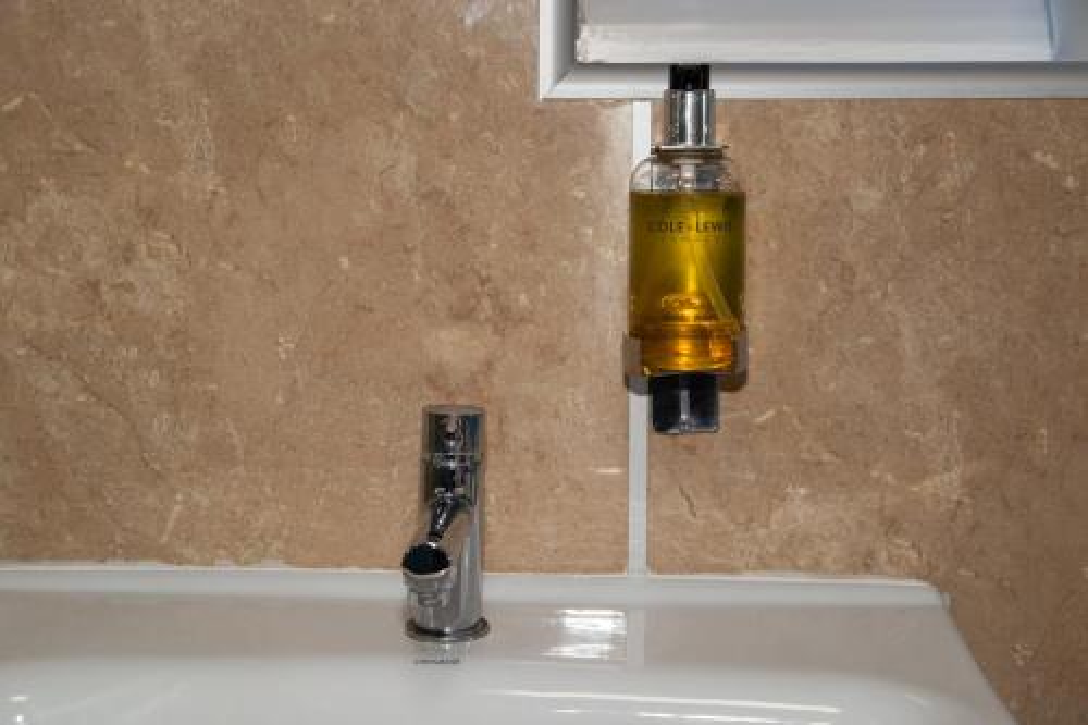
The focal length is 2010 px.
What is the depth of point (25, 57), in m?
1.198
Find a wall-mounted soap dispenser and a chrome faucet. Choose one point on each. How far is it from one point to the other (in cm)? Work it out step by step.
Wall-mounted soap dispenser: at (686, 262), depth ~ 115.2 cm
Chrome faucet: at (449, 530), depth ~ 109.4 cm
Difference across the image ~ 20.0 cm
Depth difference = 115.2 - 109.4 = 5.8 cm
Straight-line distance = sqrt(difference across the image**2 + depth difference**2) = sqrt(20.0**2 + 5.8**2) = 20.8 cm
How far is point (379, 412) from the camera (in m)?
1.217
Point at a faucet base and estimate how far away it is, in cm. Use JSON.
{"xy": [449, 634], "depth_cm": 115.4}
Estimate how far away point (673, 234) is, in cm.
115.1
